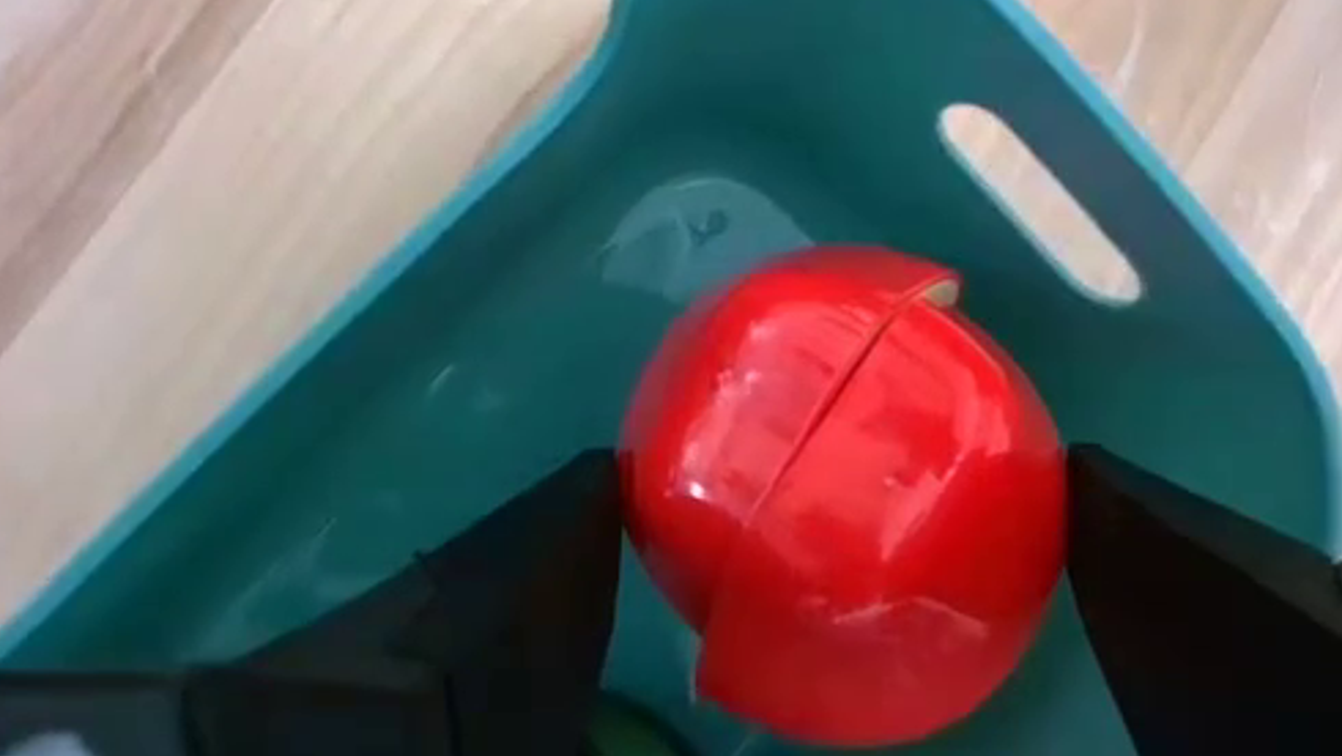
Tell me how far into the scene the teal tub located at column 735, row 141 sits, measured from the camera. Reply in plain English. The z-distance from the camera to the teal tub located at column 735, row 141 is 13 centimeters.
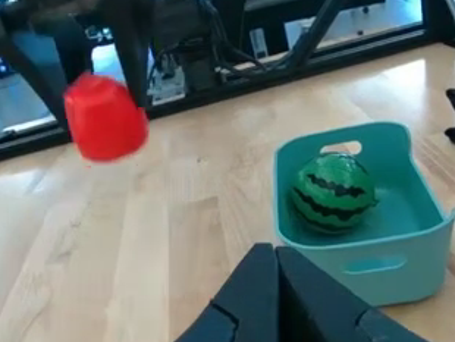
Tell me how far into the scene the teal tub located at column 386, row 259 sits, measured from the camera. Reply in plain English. The z-distance from the camera to the teal tub located at column 386, row 259 is 27 centimeters.
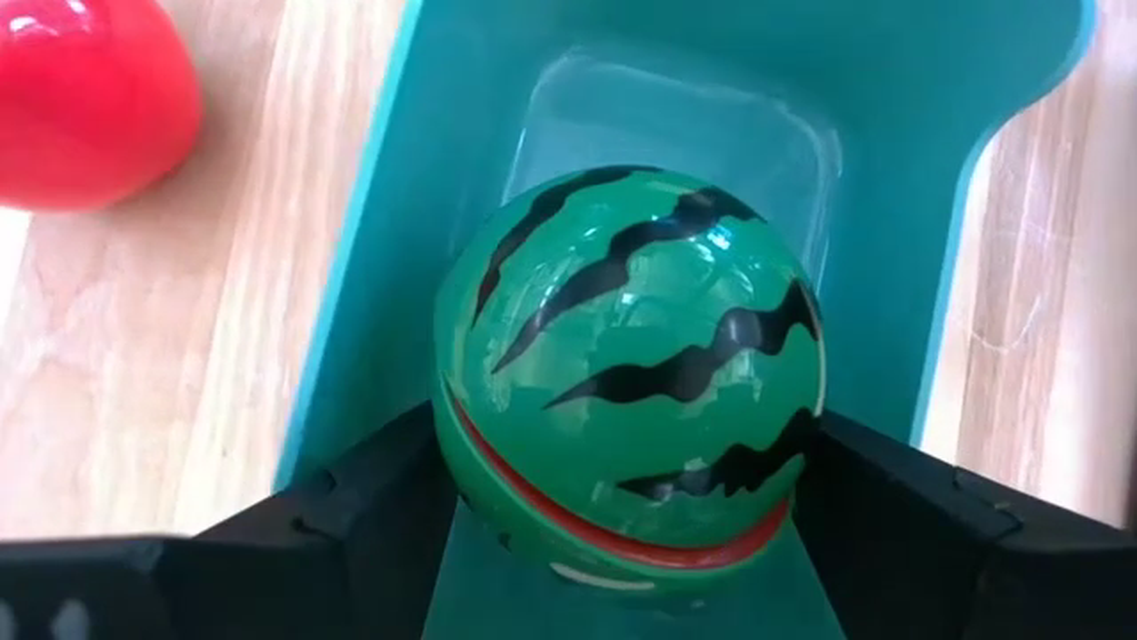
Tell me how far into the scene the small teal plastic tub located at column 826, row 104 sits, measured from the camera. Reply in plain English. The z-distance from the camera to the small teal plastic tub located at column 826, row 104 is 14 centimeters.
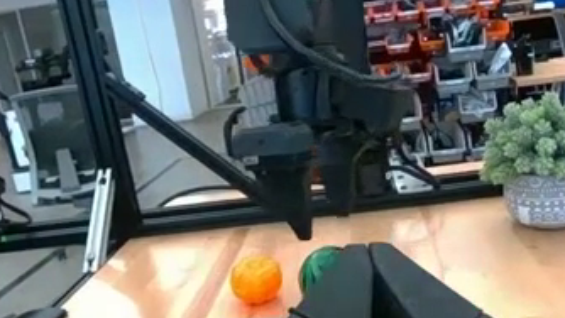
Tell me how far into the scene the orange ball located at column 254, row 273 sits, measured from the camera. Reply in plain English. The z-distance from the camera to the orange ball located at column 254, row 273 is 53 centimeters.
